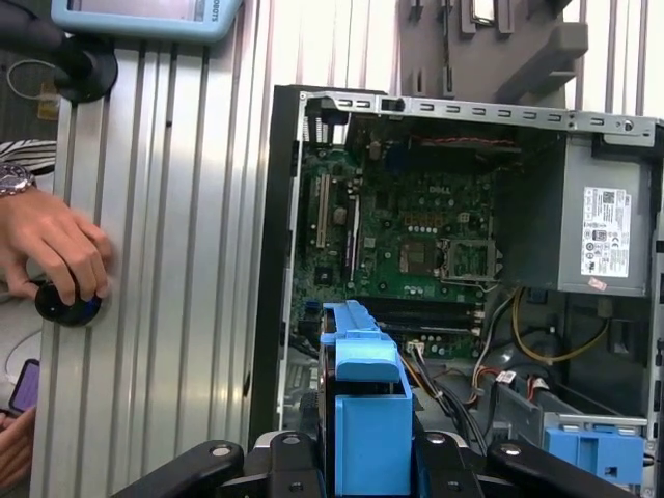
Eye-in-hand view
In this image, the depth of the surface at (346,277) is roughly 42.8 centimeters.
Relative to the camera, the surface at (378,165) sits at a depth of 49.8 centimeters.
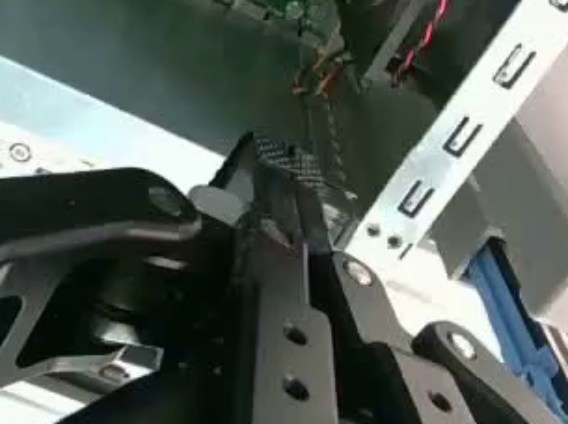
In this image, the depth of the surface at (257,406) is roughly 7.7 centimeters.
Relative to the camera, the surface at (235,214) sits at a depth of 13.3 centimeters.
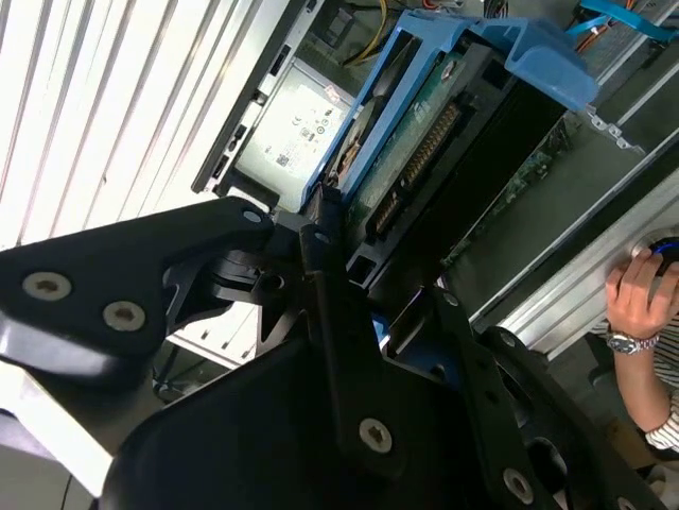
In this image, the depth of the surface at (135,64) is roughly 50.7 centimeters.
Relative to the camera, the surface at (151,181) sits at a depth of 58.8 centimeters.
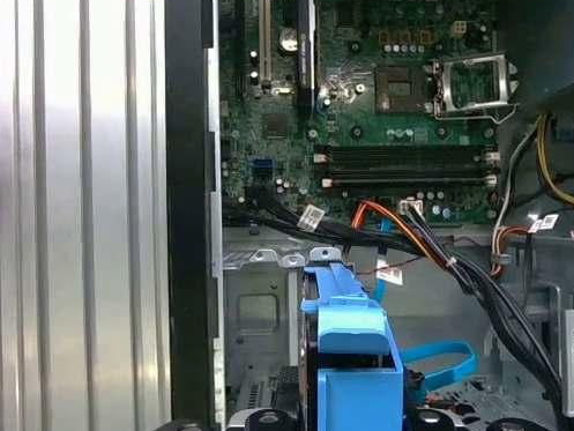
In this image, the depth of the surface at (414,410) is roughly 11.7 centimeters.
Relative to the camera, the surface at (420,331) sits at a depth of 41.3 centimeters.
